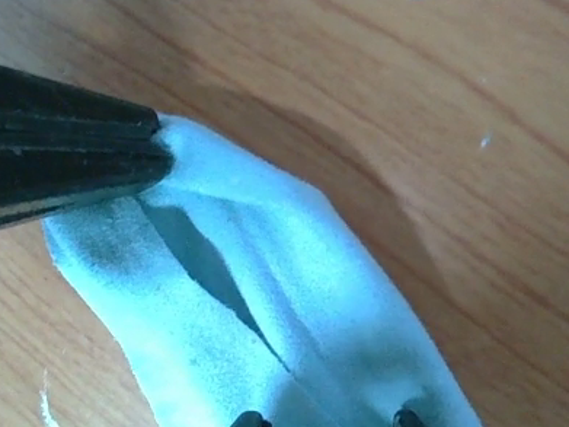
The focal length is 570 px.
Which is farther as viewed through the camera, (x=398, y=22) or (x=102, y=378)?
(x=102, y=378)

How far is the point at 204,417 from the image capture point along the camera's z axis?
0.106 m

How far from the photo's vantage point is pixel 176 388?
10.7 cm

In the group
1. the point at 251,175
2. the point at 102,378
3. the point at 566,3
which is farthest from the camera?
the point at 102,378

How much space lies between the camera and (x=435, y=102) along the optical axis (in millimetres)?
85

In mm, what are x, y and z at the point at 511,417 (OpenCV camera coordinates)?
(36, 32, 86)

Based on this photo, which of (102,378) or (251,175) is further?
(102,378)

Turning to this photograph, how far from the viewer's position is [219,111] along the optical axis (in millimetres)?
101

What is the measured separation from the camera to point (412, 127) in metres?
0.087

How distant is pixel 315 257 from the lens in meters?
0.094

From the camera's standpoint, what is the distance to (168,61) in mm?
104

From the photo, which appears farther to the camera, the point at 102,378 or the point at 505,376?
the point at 102,378

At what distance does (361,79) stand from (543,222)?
35mm

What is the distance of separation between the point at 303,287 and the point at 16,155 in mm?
47

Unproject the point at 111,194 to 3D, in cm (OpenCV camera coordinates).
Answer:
(-2.8, -0.3, 9.6)

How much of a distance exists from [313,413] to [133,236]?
45 mm

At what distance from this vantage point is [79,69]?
0.113 m

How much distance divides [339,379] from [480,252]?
0.104 feet

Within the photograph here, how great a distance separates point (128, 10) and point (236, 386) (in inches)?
2.78

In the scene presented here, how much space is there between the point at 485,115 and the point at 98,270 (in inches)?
2.85

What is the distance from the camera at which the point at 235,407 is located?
102 mm

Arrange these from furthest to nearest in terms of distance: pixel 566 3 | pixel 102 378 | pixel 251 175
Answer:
pixel 102 378 → pixel 251 175 → pixel 566 3

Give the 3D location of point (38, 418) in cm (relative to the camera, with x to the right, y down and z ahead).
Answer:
(-5.7, 4.8, 13.4)
